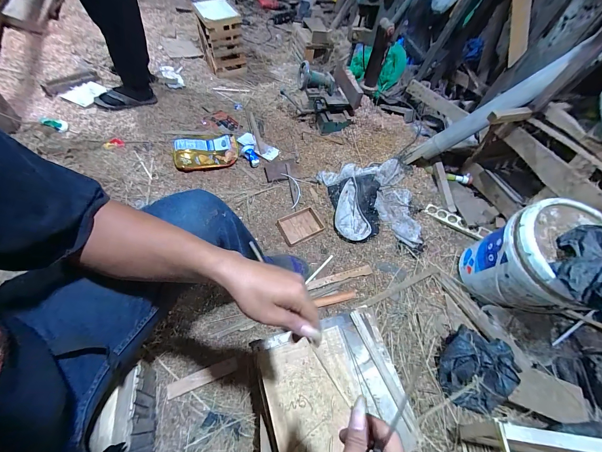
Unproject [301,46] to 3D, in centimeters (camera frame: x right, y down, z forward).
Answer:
(0.7, -122.5, 176.7)

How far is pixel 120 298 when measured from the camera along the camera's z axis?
1.349ft

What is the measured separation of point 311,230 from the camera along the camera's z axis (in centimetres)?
104.4

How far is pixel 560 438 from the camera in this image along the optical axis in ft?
1.771

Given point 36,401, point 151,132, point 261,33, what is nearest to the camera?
point 36,401

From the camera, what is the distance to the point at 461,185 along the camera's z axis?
1.256 m

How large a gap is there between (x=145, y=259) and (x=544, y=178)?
1.228 metres

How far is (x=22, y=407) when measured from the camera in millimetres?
325

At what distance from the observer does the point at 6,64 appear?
1.269m

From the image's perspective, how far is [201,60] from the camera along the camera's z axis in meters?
1.679

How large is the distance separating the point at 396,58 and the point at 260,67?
87.9cm

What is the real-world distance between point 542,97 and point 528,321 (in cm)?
77.9

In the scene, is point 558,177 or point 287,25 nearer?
point 558,177

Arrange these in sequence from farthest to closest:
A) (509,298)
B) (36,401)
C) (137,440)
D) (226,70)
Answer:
(226,70)
(509,298)
(137,440)
(36,401)

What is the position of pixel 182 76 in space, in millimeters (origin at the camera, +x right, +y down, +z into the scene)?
(-718, -905, 1560)

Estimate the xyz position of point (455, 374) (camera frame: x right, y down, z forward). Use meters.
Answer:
(0.461, 0.441, 0.768)

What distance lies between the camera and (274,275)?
329 millimetres

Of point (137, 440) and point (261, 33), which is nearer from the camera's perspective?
point (137, 440)

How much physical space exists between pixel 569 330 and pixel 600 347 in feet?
0.272

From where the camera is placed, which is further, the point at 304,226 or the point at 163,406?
the point at 304,226

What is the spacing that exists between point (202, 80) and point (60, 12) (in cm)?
109.3

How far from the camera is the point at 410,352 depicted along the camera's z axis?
0.826m

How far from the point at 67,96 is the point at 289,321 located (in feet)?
5.802
